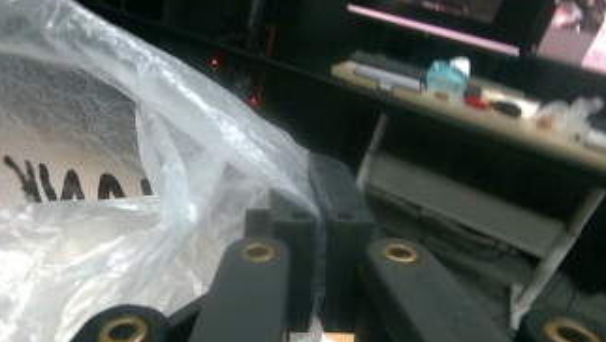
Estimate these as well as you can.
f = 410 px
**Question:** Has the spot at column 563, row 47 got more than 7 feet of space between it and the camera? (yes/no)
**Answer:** no

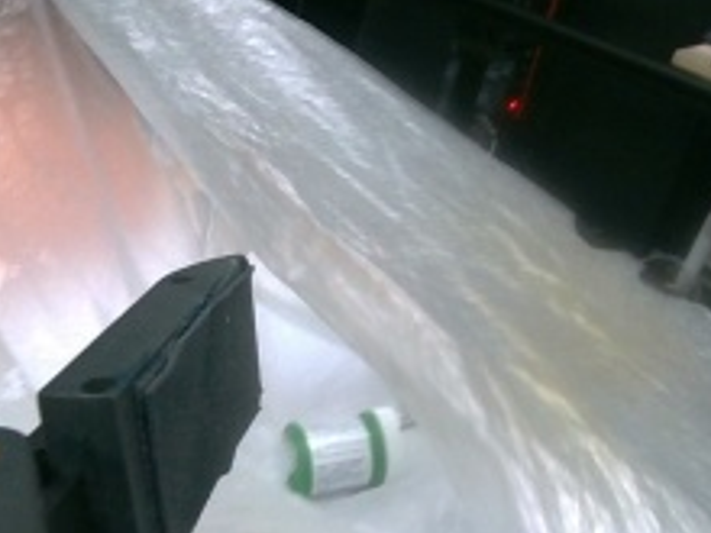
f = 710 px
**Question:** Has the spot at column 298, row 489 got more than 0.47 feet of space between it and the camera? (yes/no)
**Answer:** yes

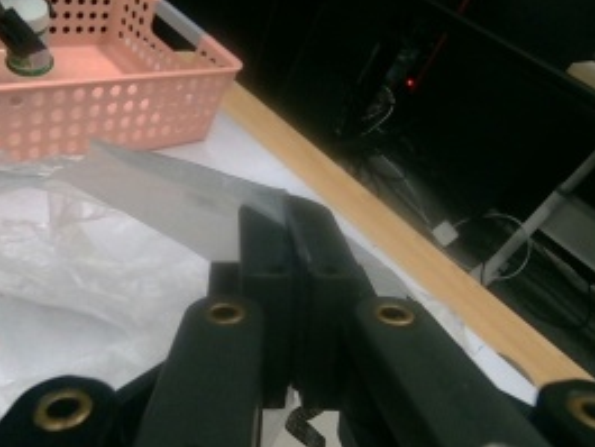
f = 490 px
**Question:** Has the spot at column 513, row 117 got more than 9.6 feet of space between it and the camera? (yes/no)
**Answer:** no

